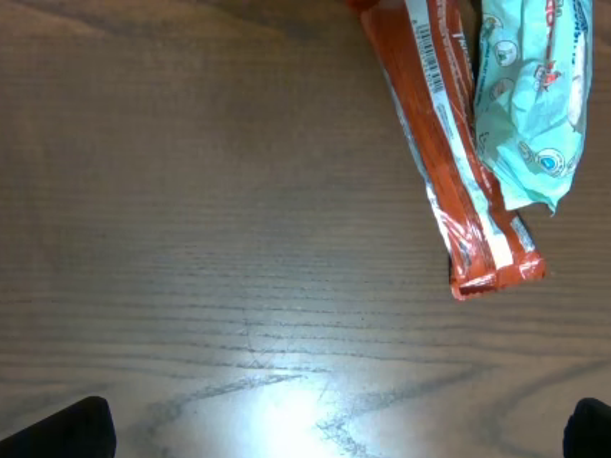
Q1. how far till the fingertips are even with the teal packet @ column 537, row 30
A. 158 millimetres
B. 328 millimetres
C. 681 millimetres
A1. A

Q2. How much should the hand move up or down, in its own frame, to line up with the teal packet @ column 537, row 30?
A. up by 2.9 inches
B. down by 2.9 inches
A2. A

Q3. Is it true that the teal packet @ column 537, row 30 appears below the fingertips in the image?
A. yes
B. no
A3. B

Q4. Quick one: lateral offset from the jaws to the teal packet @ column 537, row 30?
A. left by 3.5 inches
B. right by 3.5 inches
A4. B

